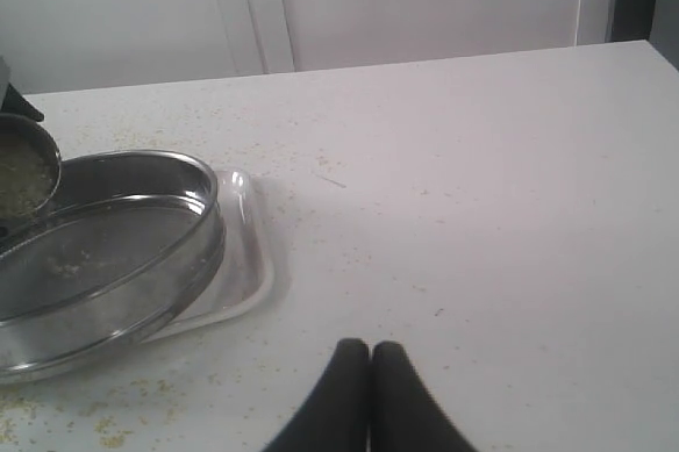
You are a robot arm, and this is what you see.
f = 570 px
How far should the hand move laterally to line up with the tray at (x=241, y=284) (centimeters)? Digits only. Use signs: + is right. -8
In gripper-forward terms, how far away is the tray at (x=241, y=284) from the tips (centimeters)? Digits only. 26
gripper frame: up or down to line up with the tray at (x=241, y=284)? down
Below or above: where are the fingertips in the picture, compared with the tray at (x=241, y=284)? below
